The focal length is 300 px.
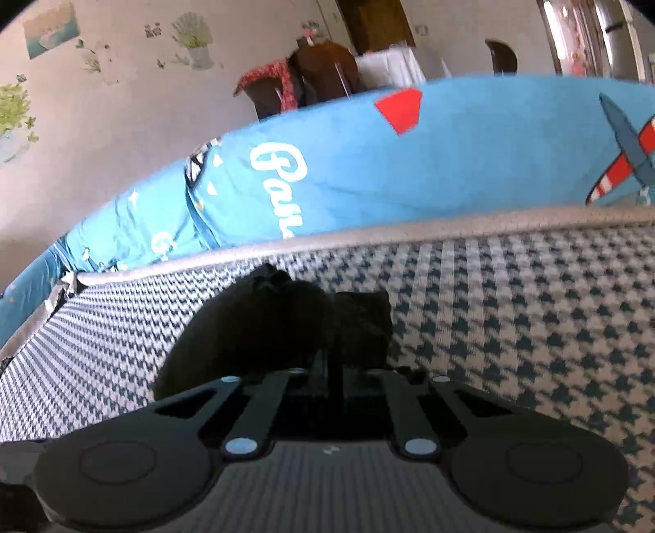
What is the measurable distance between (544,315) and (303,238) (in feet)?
0.980

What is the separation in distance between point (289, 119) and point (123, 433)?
0.397 m

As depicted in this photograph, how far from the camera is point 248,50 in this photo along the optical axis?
1556 mm

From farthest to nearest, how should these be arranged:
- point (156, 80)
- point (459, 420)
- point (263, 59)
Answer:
point (263, 59), point (156, 80), point (459, 420)

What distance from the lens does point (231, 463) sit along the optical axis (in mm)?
49

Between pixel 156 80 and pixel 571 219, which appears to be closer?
pixel 571 219

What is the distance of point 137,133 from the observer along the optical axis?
116.6 cm

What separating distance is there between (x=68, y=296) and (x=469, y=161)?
1.004m

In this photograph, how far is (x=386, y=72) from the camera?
1372 mm

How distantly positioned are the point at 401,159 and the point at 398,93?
0.275 feet

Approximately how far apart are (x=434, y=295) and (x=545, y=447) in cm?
20.8

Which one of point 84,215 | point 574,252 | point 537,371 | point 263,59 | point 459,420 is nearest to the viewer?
point 459,420

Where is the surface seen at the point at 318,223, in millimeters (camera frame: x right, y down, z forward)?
(-15, -79, 388)

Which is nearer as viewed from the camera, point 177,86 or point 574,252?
point 574,252

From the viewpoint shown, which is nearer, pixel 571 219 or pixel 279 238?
pixel 571 219

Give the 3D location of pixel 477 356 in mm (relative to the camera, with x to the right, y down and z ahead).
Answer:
(102, 50, 189)

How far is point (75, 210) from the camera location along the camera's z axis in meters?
0.994

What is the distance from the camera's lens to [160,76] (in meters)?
1.174

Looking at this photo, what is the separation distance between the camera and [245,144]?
382mm

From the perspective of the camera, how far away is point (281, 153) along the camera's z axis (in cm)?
36.7

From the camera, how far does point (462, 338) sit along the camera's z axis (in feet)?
0.674

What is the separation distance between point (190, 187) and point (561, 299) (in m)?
0.500

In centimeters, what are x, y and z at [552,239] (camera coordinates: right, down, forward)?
(22.7, -4.7, 24.8)
